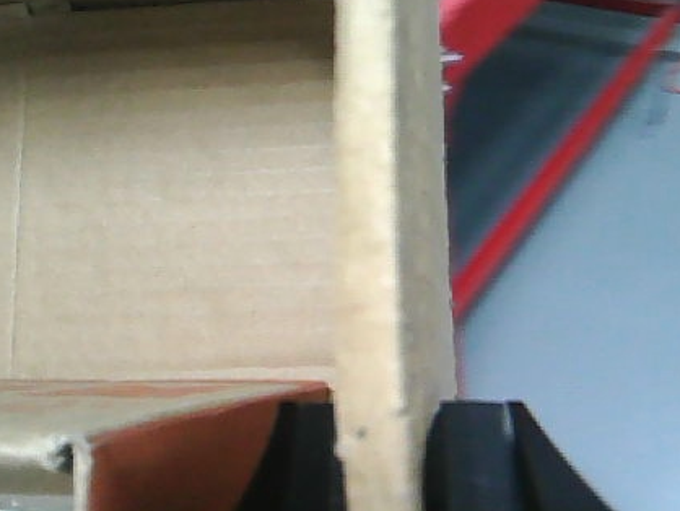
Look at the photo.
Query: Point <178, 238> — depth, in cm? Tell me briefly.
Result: Looking through the camera, point <178, 238> is about 29.6 cm away.
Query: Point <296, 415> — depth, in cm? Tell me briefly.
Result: Looking through the camera, point <296, 415> is about 10.3 cm away.
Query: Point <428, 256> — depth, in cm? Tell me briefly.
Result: Looking through the camera, point <428, 256> is about 11.5 cm away.
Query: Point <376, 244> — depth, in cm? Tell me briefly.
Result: Looking through the camera, point <376, 244> is about 9.1 cm away.
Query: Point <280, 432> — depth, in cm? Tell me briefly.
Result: Looking through the camera, point <280, 432> is about 10.2 cm away.
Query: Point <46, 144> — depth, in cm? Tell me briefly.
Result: Looking through the camera, point <46, 144> is about 31.4 cm away.
